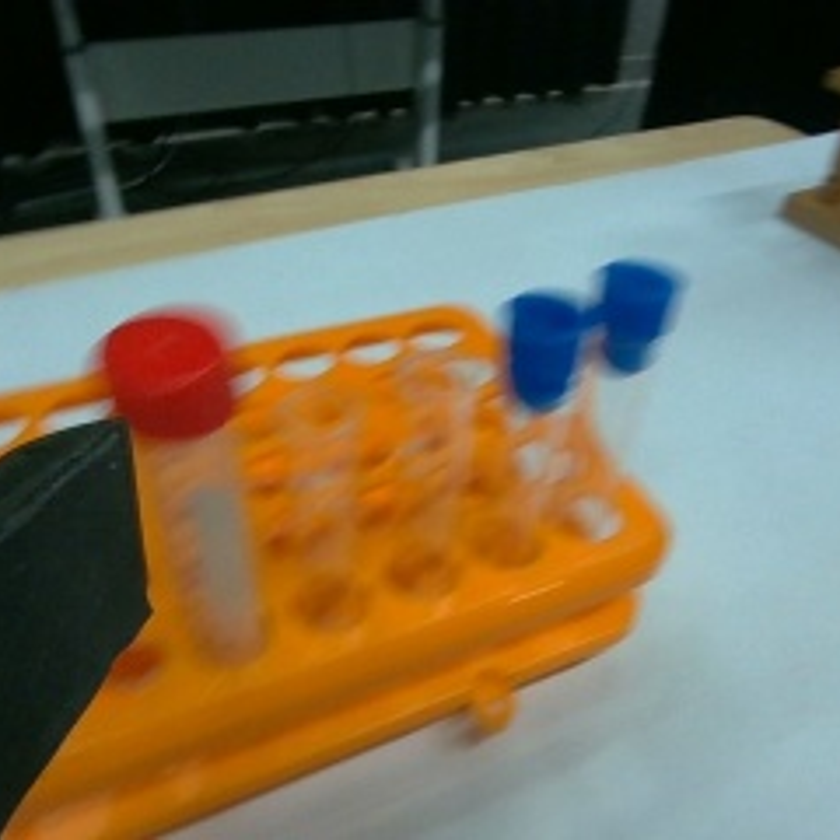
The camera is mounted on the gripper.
the blue cap @ (547, 320) physical width: 13 mm
grip width for the red cap @ (166, 372): 17 mm
the blue cap @ (547, 320) longest visible dimension: 22 mm
range to the red cap @ (166, 372): 109 mm
